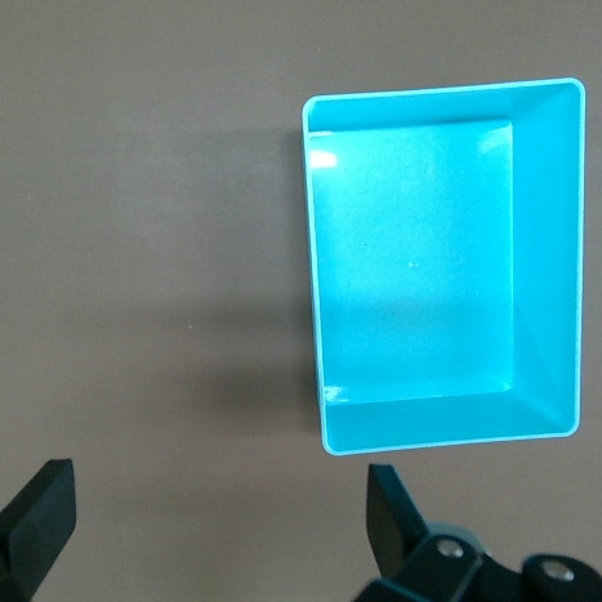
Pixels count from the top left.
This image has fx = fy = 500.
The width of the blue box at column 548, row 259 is 10in.
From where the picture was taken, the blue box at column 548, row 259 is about 19in away.
